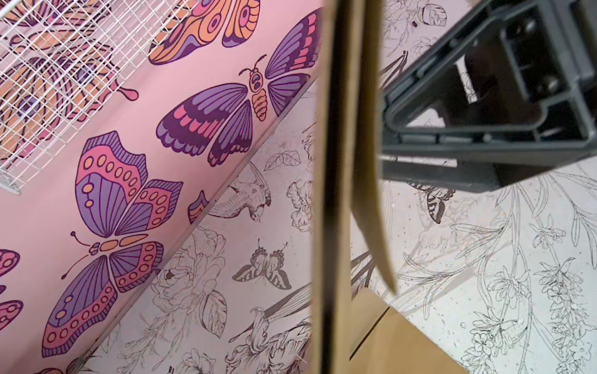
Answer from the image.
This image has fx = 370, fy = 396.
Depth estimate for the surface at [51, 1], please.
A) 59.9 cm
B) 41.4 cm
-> B) 41.4 cm
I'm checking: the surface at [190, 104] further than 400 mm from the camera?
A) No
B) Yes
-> B) Yes
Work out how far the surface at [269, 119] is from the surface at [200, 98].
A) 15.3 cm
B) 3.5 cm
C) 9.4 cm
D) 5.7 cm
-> A) 15.3 cm
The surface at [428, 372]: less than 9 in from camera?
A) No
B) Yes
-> A) No
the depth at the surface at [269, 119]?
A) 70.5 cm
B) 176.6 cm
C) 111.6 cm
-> A) 70.5 cm
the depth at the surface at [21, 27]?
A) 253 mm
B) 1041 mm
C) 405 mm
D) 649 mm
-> C) 405 mm
